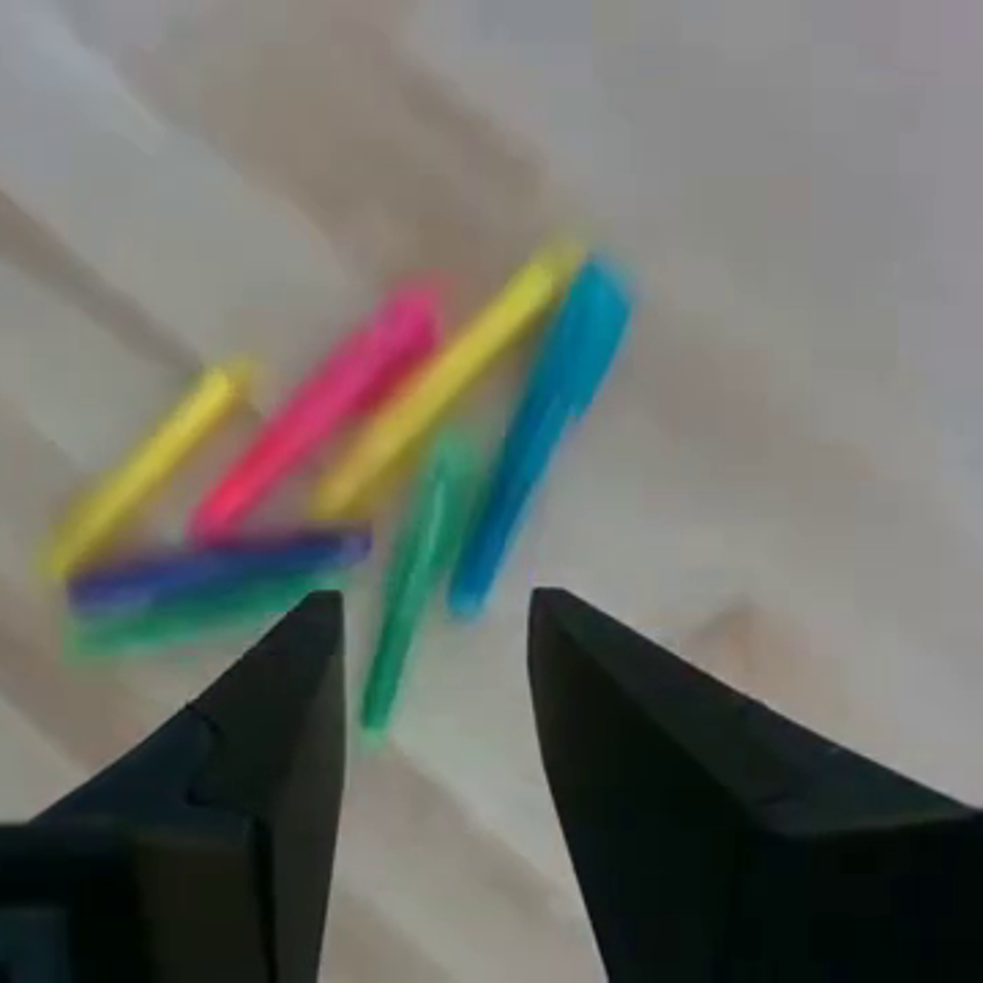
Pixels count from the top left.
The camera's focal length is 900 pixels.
Is the blue marker located at 582,342 less than 210 mm from where the fingers end?

Yep.

how far ahead of the gripper tips is the green marker located at 438,514 along its axis
No need to be exact. Tell me briefly.

100 mm more.

